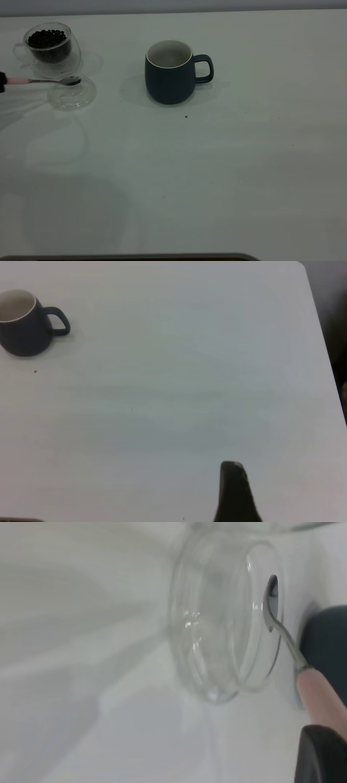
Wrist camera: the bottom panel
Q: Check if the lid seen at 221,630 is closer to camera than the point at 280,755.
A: Yep.
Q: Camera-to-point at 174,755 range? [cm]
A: 22.2 centimeters.
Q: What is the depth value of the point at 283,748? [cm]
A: 35.4 centimeters.
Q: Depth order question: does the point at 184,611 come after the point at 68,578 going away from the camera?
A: Yep.
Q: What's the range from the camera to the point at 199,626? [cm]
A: 22.8 centimeters.
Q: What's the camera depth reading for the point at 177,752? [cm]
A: 22.3 centimeters.
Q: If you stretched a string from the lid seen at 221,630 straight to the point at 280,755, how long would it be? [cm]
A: 14.6 centimeters.
